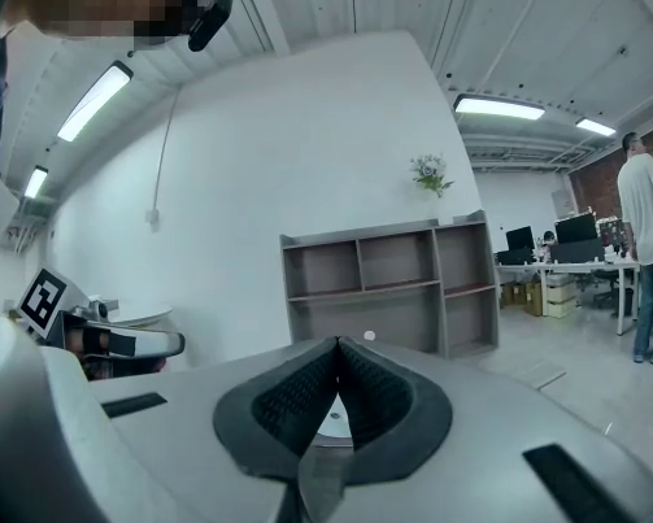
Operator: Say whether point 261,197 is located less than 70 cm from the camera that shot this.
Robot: no
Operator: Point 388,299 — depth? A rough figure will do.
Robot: approx. 86 cm
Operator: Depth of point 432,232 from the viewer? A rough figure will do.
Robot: approx. 71 cm
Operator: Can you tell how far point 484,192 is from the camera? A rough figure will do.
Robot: approx. 325 cm
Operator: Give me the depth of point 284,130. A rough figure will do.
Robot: approx. 97 cm
